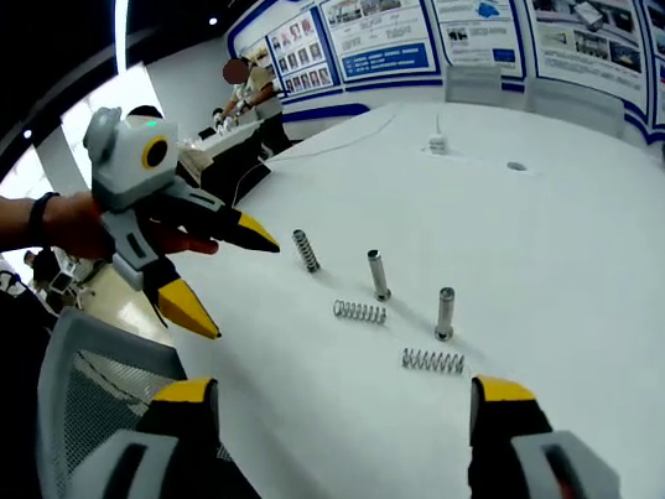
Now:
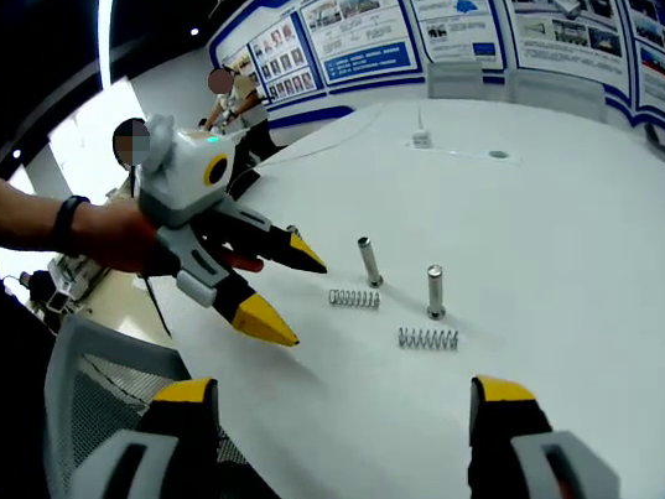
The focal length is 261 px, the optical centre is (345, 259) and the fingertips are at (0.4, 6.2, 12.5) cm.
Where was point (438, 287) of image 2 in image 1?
[449, 309]
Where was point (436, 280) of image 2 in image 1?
[447, 303]
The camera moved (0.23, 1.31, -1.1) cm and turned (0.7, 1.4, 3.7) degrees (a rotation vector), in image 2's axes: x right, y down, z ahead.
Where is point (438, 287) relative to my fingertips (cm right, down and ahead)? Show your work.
In image 1: (449, 309)
Lens distortion: too large to triangulate
Estimated depth ≈ 19.9 cm
Right of the camera ≈ 7.5 cm
Down from the camera ≈ 2.3 cm
Offset = (right, down, depth) - fingertips = (7.5, 2.3, 19.9) - (0.4, 6.2, 12.5) = (7.1, -3.9, 7.4) cm
Between the fingers? no
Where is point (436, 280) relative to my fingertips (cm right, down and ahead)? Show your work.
In image 1: (447, 303)
Lens distortion: too large to triangulate
Estimated depth ≈ 19.3 cm
Right of the camera ≈ 7.0 cm
Down from the camera ≈ 1.6 cm
Offset = (right, down, depth) - fingertips = (7.0, 1.6, 19.3) - (0.4, 6.2, 12.5) = (6.6, -4.6, 6.8) cm
Between the fingers? no
